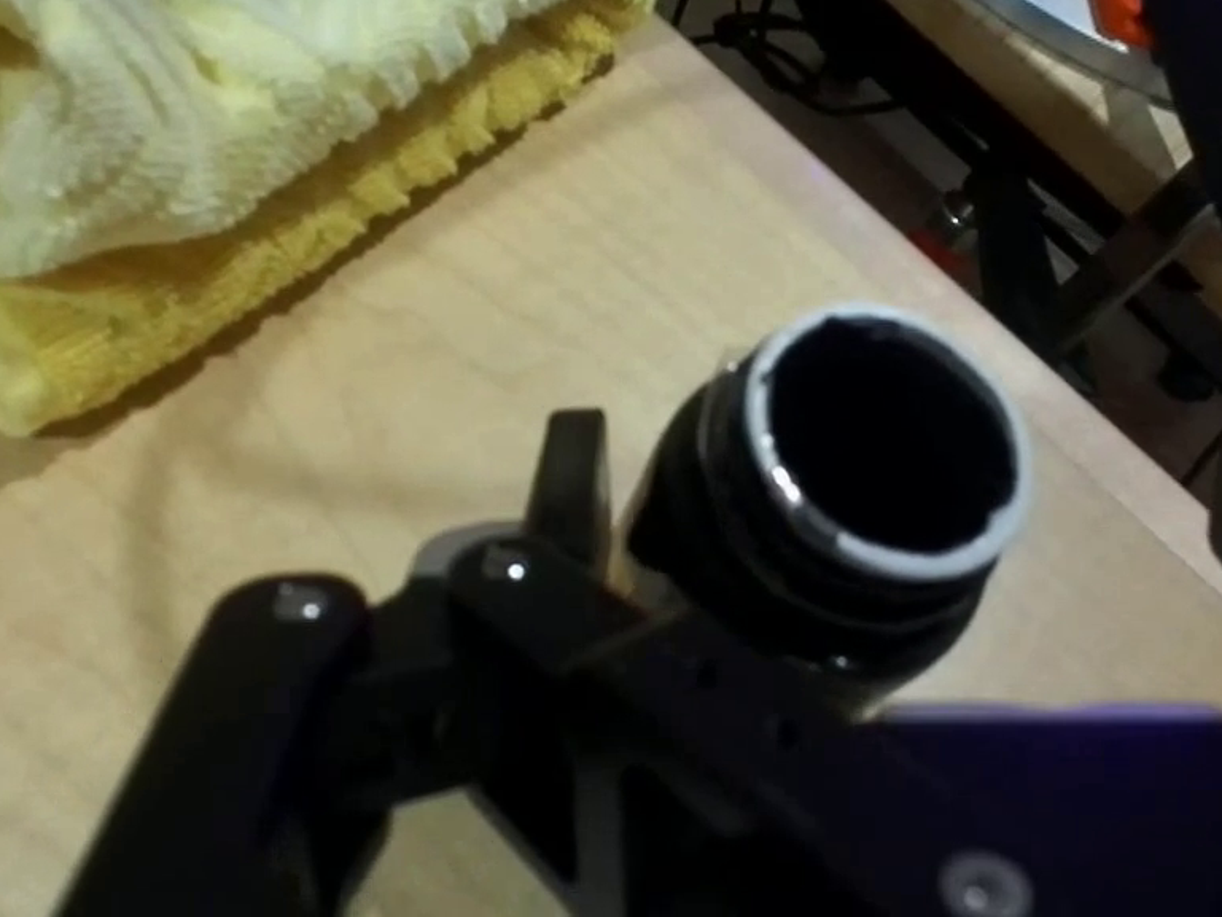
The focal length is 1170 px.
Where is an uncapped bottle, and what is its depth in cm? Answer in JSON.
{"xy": [801, 559], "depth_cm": 13.2}
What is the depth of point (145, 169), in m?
0.164
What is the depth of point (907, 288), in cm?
26.5
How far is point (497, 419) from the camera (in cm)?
21.9
